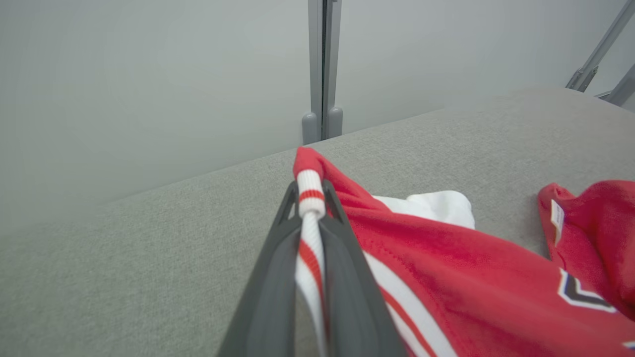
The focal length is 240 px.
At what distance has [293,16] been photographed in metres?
0.423

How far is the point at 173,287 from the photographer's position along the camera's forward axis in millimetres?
176

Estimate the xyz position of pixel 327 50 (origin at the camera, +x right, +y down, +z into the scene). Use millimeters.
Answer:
(23, -254, 491)

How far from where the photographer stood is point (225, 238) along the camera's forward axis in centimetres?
20.4

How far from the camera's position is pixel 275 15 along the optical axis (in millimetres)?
413

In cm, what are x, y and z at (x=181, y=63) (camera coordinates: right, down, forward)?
(-23.5, -19.5, 41.5)

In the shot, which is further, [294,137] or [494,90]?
[494,90]

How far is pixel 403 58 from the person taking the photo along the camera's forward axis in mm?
549

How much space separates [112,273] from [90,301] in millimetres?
22

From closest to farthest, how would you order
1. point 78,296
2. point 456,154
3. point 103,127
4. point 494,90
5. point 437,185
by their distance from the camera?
point 78,296 → point 437,185 → point 456,154 → point 103,127 → point 494,90

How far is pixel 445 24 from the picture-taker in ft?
1.709

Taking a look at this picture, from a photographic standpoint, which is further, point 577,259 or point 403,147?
point 403,147

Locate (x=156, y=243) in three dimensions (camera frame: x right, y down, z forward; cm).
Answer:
(-13.7, 5.9, 20.4)

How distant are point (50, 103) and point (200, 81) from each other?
0.249 m

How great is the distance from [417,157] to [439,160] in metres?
0.024

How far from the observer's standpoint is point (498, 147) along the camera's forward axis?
0.285m

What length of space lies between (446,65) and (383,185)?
525 millimetres

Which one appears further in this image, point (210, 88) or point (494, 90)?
point (494, 90)

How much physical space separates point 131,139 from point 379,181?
19.54 inches

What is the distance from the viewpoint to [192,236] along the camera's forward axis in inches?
8.17

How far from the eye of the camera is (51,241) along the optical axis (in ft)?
0.697

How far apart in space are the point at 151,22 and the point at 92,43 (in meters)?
0.097

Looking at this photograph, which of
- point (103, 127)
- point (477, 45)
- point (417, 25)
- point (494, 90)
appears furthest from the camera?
point (494, 90)
